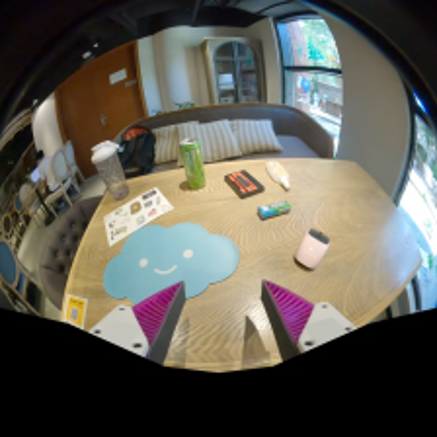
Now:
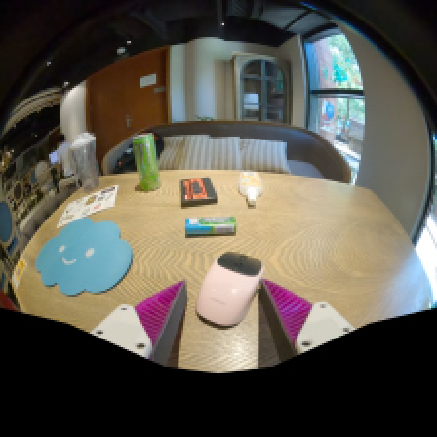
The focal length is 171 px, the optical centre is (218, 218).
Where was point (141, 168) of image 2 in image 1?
[190, 170]
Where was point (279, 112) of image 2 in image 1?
[252, 87]
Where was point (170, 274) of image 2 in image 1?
[269, 246]
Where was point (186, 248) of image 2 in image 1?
[266, 228]
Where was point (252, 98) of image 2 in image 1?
[227, 78]
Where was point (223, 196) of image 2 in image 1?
[263, 184]
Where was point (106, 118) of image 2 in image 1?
[80, 122]
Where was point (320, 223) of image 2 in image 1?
[331, 196]
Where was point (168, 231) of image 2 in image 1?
[245, 218]
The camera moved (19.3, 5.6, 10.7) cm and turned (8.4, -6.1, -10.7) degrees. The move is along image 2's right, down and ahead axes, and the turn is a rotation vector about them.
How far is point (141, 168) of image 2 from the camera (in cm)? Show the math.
Match in image 1: (190, 170)
Lens distortion: too large to triangulate
Depth ≈ 39.4 cm
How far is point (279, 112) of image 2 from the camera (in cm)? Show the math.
Match in image 1: (252, 87)
Lens distortion: too large to triangulate
Depth ≈ 218.9 cm
